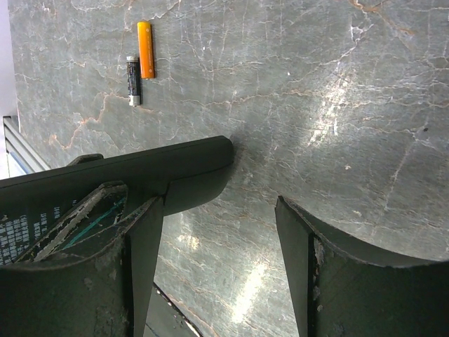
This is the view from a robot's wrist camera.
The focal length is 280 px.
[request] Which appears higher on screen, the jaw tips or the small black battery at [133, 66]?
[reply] the small black battery at [133, 66]
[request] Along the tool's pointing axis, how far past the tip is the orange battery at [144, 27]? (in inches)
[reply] around 5.6 in
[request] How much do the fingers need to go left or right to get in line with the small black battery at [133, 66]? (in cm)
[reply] 7.3 cm to the left
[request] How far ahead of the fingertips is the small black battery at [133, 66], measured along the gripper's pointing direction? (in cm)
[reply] around 13.8 cm
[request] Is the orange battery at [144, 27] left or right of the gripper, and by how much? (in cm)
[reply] 5.9 cm to the left
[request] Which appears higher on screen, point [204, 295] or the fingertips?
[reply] the fingertips
